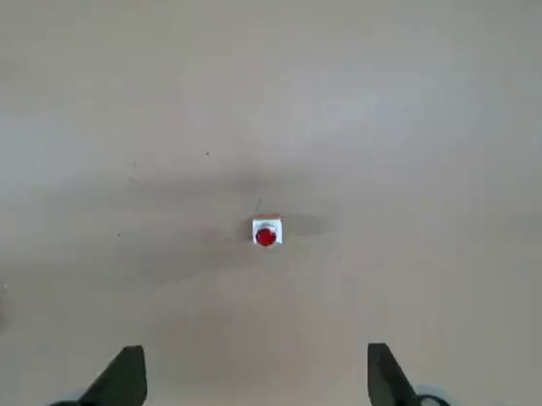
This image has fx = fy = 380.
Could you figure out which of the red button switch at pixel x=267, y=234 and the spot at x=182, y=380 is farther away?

the spot at x=182, y=380

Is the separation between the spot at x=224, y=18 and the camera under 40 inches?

yes

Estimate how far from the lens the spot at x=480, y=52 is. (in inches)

approximately 19.6 inches

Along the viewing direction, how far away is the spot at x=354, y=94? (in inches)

approximately 20.2 inches

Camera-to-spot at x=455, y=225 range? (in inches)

approximately 20.9 inches

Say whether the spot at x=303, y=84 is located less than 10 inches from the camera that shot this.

no

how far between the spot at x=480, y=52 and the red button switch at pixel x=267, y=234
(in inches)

approximately 14.7 inches

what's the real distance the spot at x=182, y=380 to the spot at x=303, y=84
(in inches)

approximately 18.9 inches

